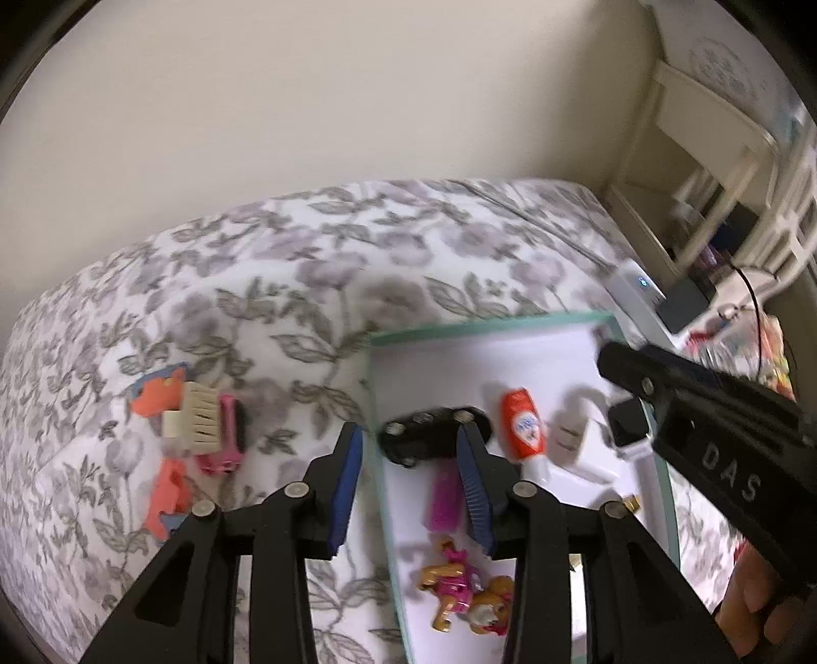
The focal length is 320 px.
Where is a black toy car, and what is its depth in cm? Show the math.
Position in the image: (433, 434)
Endpoints: (380, 446), (490, 422)
Size in pixels = sqrt((490 - 380)^2 + (446 - 422)^2) = 113 px
Actual size ≈ 7.3 cm
Distance from the camera = focal length * actual size / size in pixels = 320 * 7.3 / 113 = 20.7 cm
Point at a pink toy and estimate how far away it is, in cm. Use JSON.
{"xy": [230, 434], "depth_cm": 20.5}
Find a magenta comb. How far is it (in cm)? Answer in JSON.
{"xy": [443, 498], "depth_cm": 19.8}
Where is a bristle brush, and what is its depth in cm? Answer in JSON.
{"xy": [201, 417], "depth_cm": 19.2}
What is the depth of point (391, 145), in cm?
35.0
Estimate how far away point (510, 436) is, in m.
0.21
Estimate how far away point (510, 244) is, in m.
0.32
